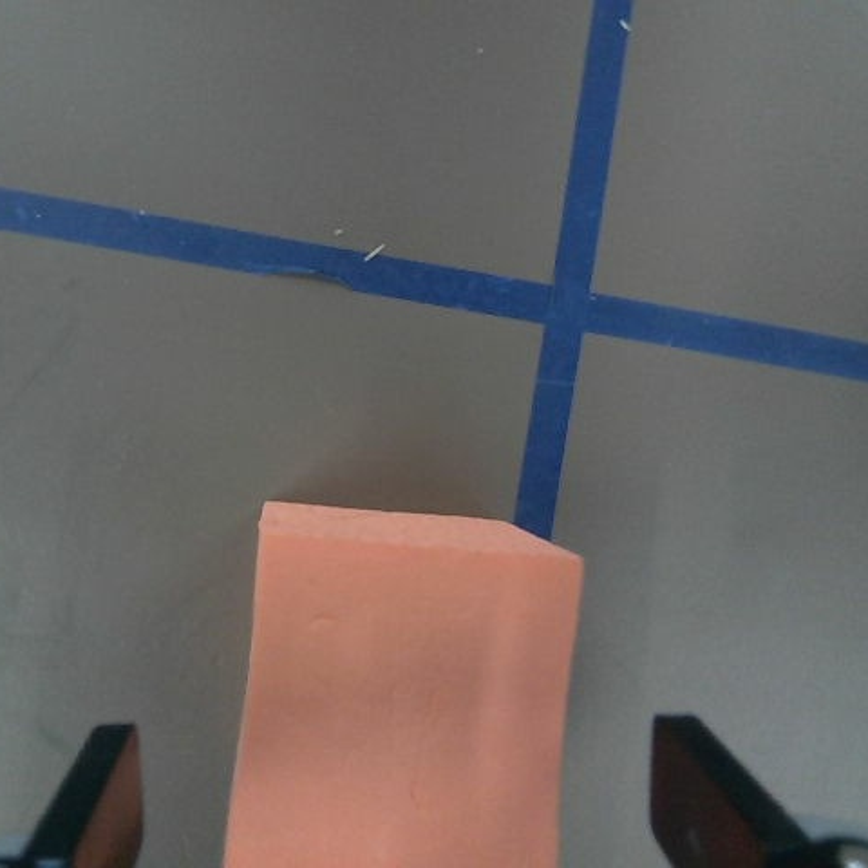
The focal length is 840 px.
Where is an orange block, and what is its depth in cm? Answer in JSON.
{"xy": [402, 736], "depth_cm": 14.7}
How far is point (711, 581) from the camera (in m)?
0.209
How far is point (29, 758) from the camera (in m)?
0.201
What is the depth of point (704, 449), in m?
0.208
